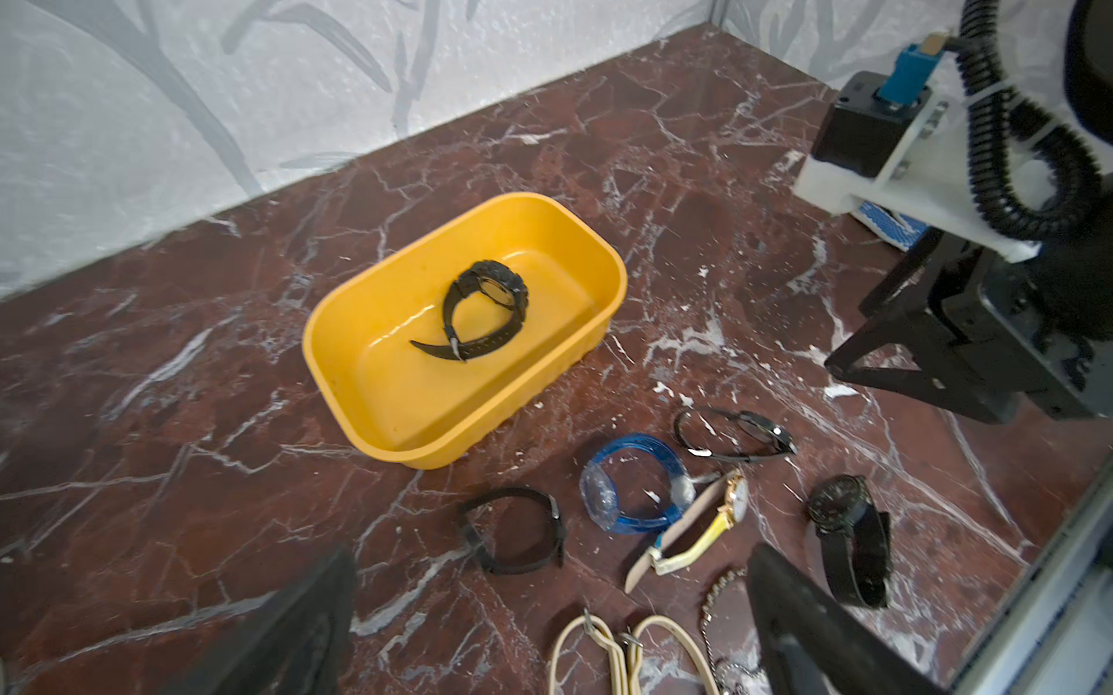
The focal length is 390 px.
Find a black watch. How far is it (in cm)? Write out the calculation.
Location: (852, 527)
Edge pixels: (822, 552), (889, 533)
Span in pixels = √((889 - 822)² + (552 - 533)²) = 70 px
Physical span ≈ 4.8 cm
Depth = focal length · physical span / span in pixels = 390 · 4.8 / 70 = 26.7 cm
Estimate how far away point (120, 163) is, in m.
0.420
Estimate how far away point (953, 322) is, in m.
0.156
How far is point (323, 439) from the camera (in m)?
0.325
